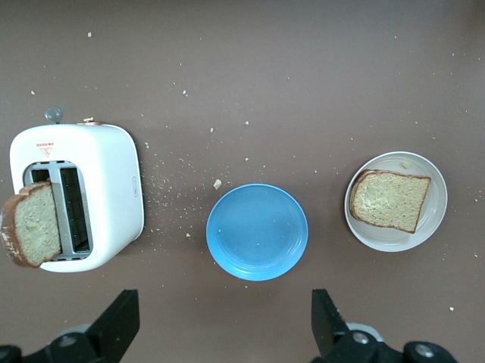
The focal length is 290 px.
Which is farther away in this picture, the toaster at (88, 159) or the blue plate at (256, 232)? blue plate
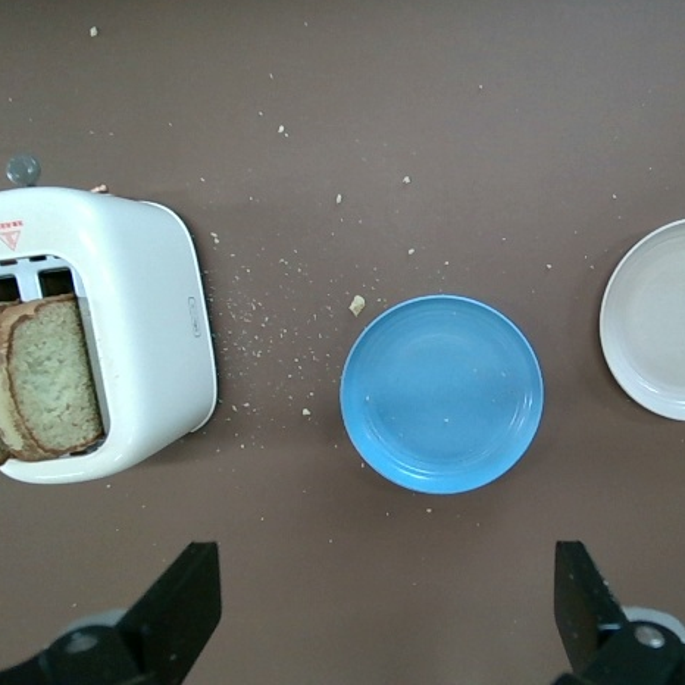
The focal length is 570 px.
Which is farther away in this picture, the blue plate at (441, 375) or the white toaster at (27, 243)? blue plate
